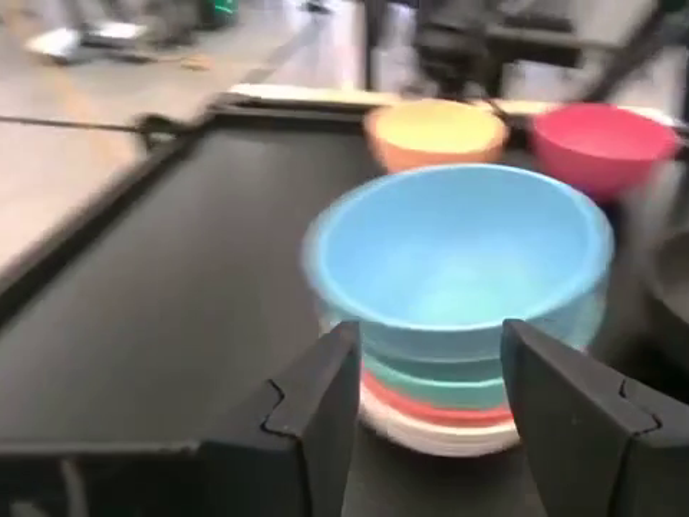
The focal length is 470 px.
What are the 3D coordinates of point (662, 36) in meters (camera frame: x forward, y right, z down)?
(0.533, 0.391, -0.274)

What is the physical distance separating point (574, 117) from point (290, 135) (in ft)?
1.28

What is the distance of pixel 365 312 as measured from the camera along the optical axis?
20.2 centimetres

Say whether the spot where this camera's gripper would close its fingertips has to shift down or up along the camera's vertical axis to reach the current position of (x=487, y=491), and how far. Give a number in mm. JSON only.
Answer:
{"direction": "down", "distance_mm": 121}

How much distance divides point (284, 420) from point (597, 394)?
0.150 ft

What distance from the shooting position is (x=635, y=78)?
1.846 feet

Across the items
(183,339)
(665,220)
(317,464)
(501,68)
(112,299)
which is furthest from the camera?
(501,68)

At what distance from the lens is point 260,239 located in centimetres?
49.1

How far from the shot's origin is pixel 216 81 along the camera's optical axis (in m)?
3.55

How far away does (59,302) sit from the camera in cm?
43.2

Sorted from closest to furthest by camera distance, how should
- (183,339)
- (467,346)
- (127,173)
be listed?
(467,346), (183,339), (127,173)

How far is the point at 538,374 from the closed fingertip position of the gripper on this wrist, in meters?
0.03

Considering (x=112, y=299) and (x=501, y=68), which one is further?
(x=501, y=68)

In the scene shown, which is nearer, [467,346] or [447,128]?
[467,346]

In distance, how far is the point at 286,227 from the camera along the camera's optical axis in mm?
506

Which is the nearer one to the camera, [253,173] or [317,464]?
[317,464]

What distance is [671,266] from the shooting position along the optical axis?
0.34 metres

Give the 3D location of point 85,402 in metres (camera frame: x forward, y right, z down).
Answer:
(0.344, -0.182, 0.102)

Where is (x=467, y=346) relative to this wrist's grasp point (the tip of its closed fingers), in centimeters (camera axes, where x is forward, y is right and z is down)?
(7.8, 2.9, 1.6)

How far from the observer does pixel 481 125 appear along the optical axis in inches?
20.98

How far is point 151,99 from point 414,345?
11.625ft

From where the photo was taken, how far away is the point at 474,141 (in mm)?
519

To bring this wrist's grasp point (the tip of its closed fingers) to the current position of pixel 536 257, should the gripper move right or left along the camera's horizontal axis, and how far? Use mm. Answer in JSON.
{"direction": "right", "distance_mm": 91}

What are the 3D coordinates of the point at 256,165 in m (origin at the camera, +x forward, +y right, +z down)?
(0.622, -0.113, -0.121)

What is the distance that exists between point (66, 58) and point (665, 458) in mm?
4810

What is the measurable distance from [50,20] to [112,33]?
0.78 m

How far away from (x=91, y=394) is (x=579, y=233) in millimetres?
344
